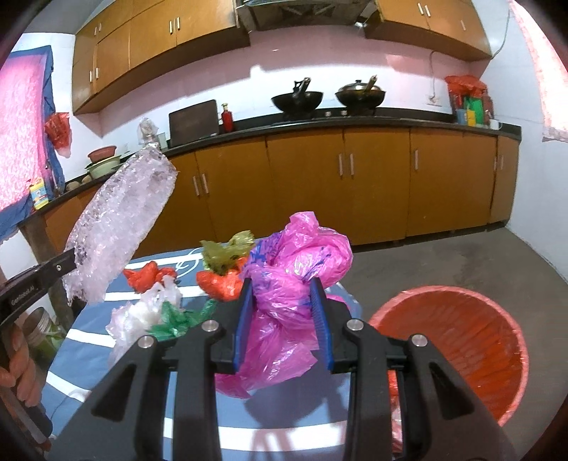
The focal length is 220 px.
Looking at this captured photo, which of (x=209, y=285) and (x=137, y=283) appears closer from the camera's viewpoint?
(x=209, y=285)

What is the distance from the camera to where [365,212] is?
1128 mm

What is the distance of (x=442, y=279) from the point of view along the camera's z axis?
89.0cm

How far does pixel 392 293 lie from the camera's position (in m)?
0.92

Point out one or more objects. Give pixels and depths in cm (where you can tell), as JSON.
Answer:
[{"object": "red bin", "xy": [458, 340]}, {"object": "pink bag", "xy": [284, 280], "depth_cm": 11.1}]

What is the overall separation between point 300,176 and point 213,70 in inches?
44.99

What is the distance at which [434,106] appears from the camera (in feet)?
4.07

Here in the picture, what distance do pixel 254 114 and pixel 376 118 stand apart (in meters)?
0.89

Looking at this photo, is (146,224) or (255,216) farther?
(255,216)

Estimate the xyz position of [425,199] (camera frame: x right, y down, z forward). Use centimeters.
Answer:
(82.9, -18.7, 106.1)

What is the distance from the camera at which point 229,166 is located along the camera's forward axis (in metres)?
1.05

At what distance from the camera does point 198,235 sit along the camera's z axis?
1.23m

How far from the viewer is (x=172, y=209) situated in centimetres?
116.6

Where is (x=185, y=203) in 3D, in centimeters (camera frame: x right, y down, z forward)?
(-55.3, -16.1, 114.7)

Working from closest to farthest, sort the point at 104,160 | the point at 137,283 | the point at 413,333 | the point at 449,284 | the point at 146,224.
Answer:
the point at 146,224 → the point at 413,333 → the point at 137,283 → the point at 449,284 → the point at 104,160

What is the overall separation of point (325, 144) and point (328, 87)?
0.70 metres

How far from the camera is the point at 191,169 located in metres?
1.06

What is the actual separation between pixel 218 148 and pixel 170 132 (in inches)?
30.32
